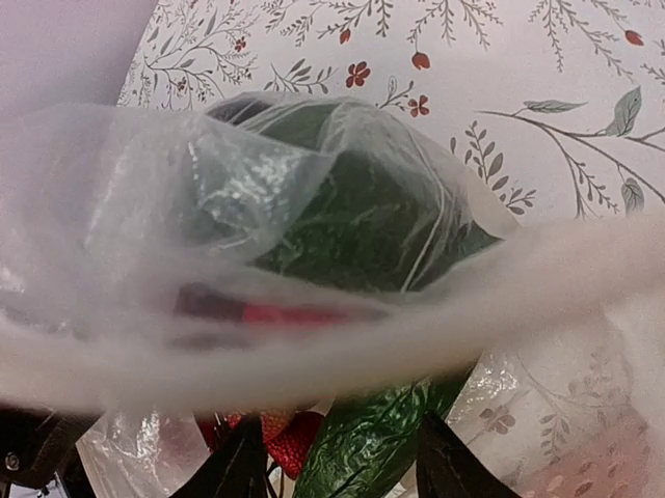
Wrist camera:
the camera and the spot at (532, 85) more than 2 inches apart?
Answer:
yes
Between the spot at (416, 30) and the spot at (293, 89), how far is it?
Answer:
about 3.5 inches
Need depth of the spot at (346, 25) from the camera.
Answer:
about 7.5 inches
